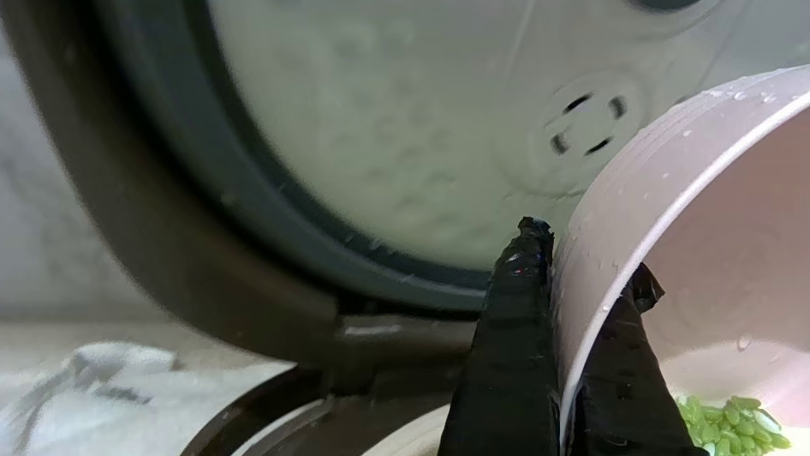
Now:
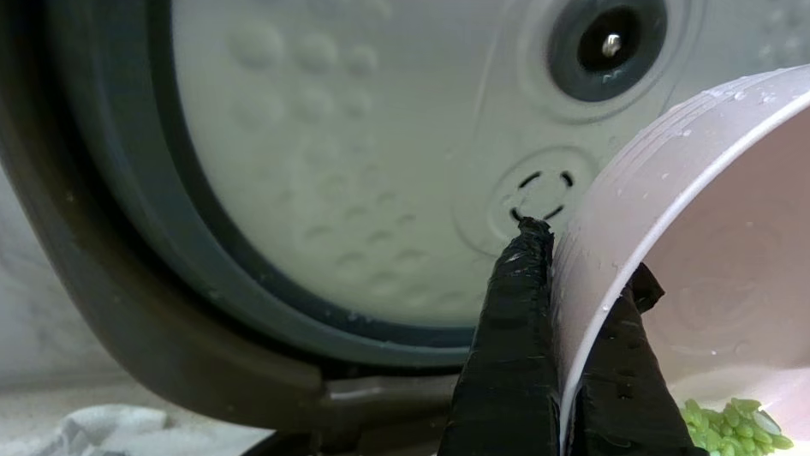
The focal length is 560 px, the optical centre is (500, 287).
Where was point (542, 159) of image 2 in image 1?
[593, 80]
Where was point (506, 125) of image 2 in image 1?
[558, 36]
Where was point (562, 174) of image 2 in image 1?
[613, 100]
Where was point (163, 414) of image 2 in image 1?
[171, 356]
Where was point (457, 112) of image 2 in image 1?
[507, 14]
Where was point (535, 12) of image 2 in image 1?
out of view
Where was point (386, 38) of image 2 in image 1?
out of view
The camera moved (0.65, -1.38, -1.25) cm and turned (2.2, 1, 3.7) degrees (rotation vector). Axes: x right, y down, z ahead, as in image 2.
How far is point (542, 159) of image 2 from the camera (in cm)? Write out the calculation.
Match in image 1: (593, 80)
Lens distortion: small
Without the rotation = (593, 80) rotated by (-2.2, -1, -3.7) degrees = (569, 99)
Parallax in y = 99 - 159 = -60 px
Pixels from centre = 99 - 287 = -188 px
Depth = (focal length * move down - pixels from centre * move ahead) / parallax = (560 * (-1.38) - (-188) * (-1.25)) / (-60) = (-772.8 - 235) / (-60) = -1007.8 / (-60) = 16.8 cm
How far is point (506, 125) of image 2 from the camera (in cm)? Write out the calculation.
Match in image 1: (558, 36)
Lens distortion: small
Without the rotation = (558, 36) rotated by (-2.2, -1, -3.7) degrees = (532, 59)
Parallax in y = 59 - 125 = -66 px
Pixels from centre = 59 - 287 = -228 px
Depth = (focal length * move down - pixels from centre * move ahead) / parallax = (560 * (-1.38) - (-228) * (-1.25)) / (-66) = (-772.8 - 285) / (-66) = -1057.8 / (-66) = 16.0 cm
